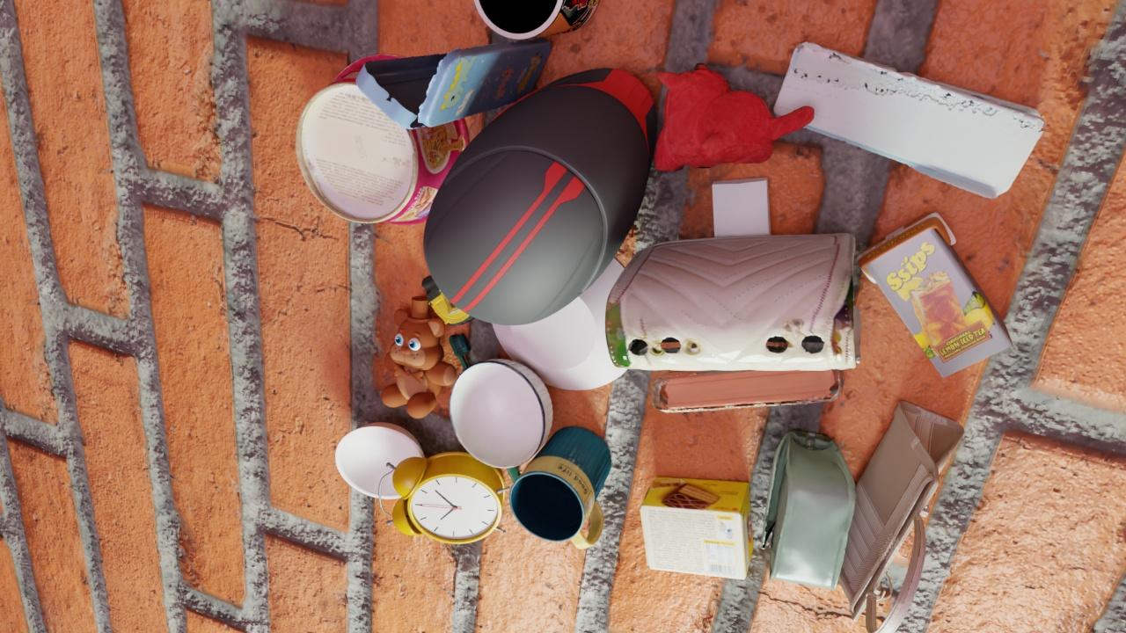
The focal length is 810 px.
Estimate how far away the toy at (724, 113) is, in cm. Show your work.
Edges: (662, 126), (814, 112)
True size ≈ 12.7 cm
Size in pixels = sqrt((814 - 662)^2 + (126 - 112)^2) = 153 px
Depth = focal length * true size / size in pixels = 810 * 12.7 / 153 = 67.2 cm
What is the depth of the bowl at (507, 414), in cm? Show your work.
Edges: (502, 359), (502, 469)
True size ≈ 12.0 cm
Size in pixels = 469 - 359 = 110 px
Depth = focal length * true size / size in pixels = 810 * 12.0 / 110 = 88.4 cm
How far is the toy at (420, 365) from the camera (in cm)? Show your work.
Edges: (427, 301), (408, 414)
True size ≈ 12.8 cm
Size in pixels = sqrt((427 - 408)^2 + (414 - 301)^2) = 115 px
Depth = focal length * true size / size in pixels = 810 * 12.8 / 115 = 90.2 cm
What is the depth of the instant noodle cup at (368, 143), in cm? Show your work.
Edges: (307, 102), (428, 213)
True size ≈ 16.6 cm
Size in pixels = sqrt((428 - 307)^2 + (213 - 102)^2) = 164 px
Depth = focal length * true size / size in pixels = 810 * 16.6 / 164 = 82.0 cm
